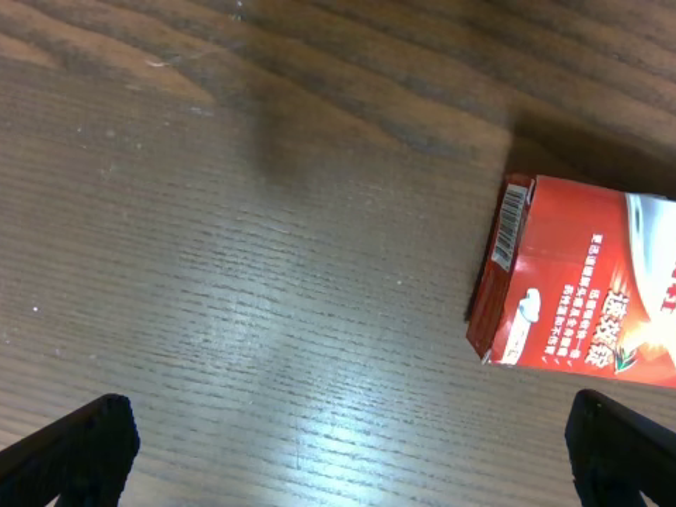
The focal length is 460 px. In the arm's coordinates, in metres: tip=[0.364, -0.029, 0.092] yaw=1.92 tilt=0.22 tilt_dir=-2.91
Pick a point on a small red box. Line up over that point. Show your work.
Small red box: pixel (616, 266)
Spot straight below the gripper: (331, 277)
Offset right in the picture ~ 0.099 m
Offset up in the picture ~ 0.014 m
Picture right, in the arm's axes = (cos(yaw), sin(yaw)) = (cos(1.92), sin(1.92)) = (-0.342, 0.940)
Picture up, in the arm's axes = (-sin(yaw), cos(yaw)) = (-0.940, -0.342)
Move = offset right * picture right + offset up * picture up = 0.099 * (-0.342, 0.940) + 0.014 * (-0.940, -0.342) = (-0.047, 0.088) m
New position = tip + move = (0.364, -0.029) + (-0.047, 0.088) = (0.317, 0.059) m
Distance to move = sqrt((-0.047)**2 + 0.088**2) = 0.100 m
Lined up before moving (within 0.02 m)? 0.100 >= 0.02, so no
